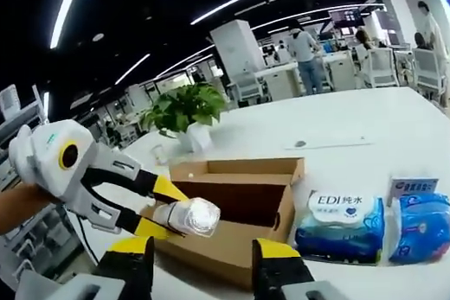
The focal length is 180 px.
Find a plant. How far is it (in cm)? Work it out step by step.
Position in the image: (186, 105)
Edge pixels: (141, 120), (222, 98)
Size in the image = √((222 - 141)² + (120 - 98)²) = 84 px
Real size ≈ 36.1 cm
Depth = focal length × real size / size in the image = 180 × 36.1 / 84 = 77.4 cm
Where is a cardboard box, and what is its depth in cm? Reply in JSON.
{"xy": [251, 193], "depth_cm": 31.9}
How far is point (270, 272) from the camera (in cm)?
6.4
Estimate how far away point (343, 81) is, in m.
2.070
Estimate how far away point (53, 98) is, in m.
3.657
